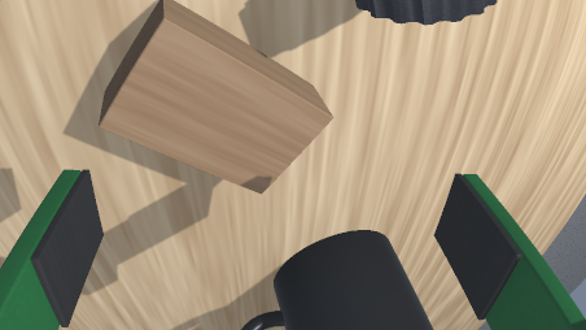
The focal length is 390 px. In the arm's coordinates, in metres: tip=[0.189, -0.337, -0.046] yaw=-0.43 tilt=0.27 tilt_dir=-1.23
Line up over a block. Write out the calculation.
Block: pixel (210, 100)
Spot straight below the gripper: (245, 113)
Error right in the image ≈ -0.011 m
Error up in the image ≈ 0.006 m
Image right, in the arm's axes = (cos(yaw), sin(yaw)) = (cos(-0.43), sin(-0.43)) = (0.909, -0.417)
Image up, in the arm's axes = (-sin(yaw), cos(yaw)) = (0.417, 0.909)
Move = error right · image right + error up · image up = -0.011 · (0.909, -0.417) + 0.006 · (0.417, 0.909) = (-0.007, 0.010) m
Goal = tip + move = (0.189, -0.337) + (-0.007, 0.010) = (0.182, -0.327) m
Distance to move = √((-0.007)² + 0.010²) = 0.012 m
Lined up before the move (within 0.02 m)? 0.012 < 0.02, so yes
